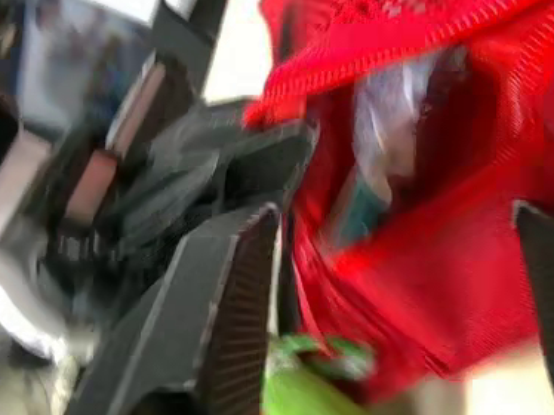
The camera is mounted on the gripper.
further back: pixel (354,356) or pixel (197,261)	Pixel (354,356).
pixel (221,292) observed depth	6.9 centimeters.
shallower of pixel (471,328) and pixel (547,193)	Pixel (547,193).
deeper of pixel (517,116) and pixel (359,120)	Pixel (359,120).
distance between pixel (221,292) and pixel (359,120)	6.9 centimeters.
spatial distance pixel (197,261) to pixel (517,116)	5.6 centimeters.
